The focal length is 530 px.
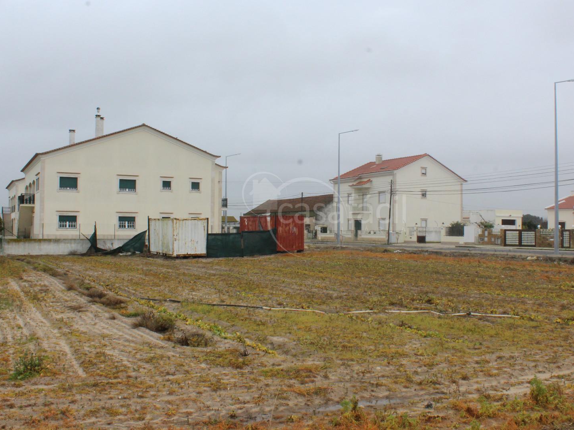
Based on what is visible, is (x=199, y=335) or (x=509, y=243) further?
(x=509, y=243)

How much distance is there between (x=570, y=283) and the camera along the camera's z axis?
1520 centimetres

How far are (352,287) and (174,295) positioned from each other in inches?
183

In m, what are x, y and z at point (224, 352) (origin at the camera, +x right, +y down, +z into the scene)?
(-0.81, 1.80, 6.98)

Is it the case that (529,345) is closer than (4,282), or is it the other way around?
(529,345)

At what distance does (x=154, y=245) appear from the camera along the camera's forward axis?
30.4 m

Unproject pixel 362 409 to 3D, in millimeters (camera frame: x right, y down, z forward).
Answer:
(680, 1744, 4674)

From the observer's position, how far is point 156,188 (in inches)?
1587

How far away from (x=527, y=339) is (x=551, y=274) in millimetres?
12108

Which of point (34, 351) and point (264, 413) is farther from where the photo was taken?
point (34, 351)

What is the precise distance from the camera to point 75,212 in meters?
37.6

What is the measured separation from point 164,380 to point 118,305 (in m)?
5.79

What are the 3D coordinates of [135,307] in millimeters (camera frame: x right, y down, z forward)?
(-3045, 1867, 10907)

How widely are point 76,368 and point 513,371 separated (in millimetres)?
5021

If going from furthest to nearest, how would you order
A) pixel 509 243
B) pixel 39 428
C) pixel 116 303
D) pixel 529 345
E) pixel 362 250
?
pixel 509 243 > pixel 362 250 > pixel 116 303 > pixel 529 345 > pixel 39 428

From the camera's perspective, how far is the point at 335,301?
11.6m

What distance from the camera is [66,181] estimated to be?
3770 cm

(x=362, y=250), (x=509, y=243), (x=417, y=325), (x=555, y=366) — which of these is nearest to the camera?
(x=555, y=366)

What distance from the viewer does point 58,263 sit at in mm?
24876

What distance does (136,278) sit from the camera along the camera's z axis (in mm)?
17400

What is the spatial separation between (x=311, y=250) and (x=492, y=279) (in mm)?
19351

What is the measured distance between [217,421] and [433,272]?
15870mm

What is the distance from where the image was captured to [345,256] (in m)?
29.2
